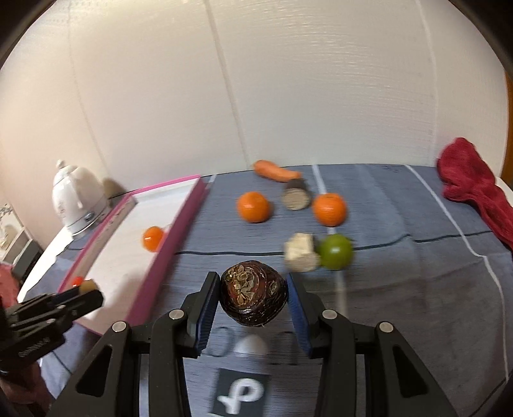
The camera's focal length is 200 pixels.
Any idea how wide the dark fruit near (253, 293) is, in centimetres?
My estimate is 4.2 centimetres.
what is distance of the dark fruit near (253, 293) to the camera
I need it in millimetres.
It's roughly 104 millimetres from the lens.
